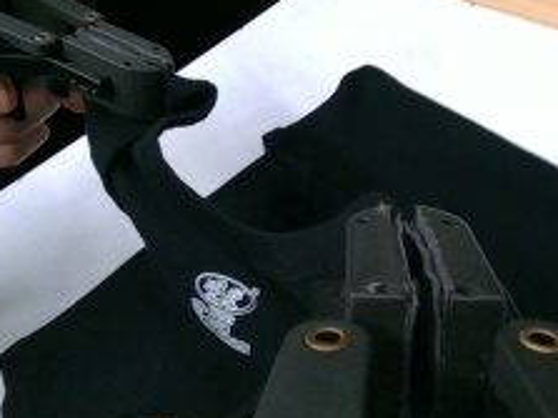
Is the spot at pixel (x=46, y=214) at a shallower depth than the spot at pixel (x=46, y=351)? Answer yes or no. No.
Depth estimate for the spot at pixel (x=216, y=66), please. ~52.1 centimetres.
The spot at pixel (x=549, y=246) and the spot at pixel (x=261, y=209): how much farther off is the second one? ~11.2 centimetres.
distance from camera to the spot at pixel (x=511, y=71)? ~34.1 centimetres.
Quick one: depth of the spot at pixel (x=404, y=86)? ~37.2 centimetres.
